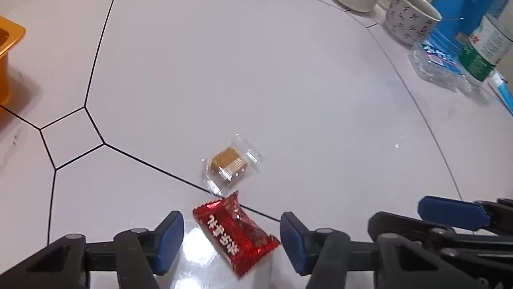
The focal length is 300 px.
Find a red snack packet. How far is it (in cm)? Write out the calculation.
Position in the image: (237, 236)
Edge pixels: (215, 245), (248, 216)
Size in pixels = √((248 - 215)² + (245 - 216)²) = 44 px
Actual size ≈ 2.9 cm
Distance = focal length × actual size / size in pixels = 300 × 2.9 / 44 = 19.8 cm
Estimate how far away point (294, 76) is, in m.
0.301
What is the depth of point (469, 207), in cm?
14.9
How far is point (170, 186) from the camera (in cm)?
20.9
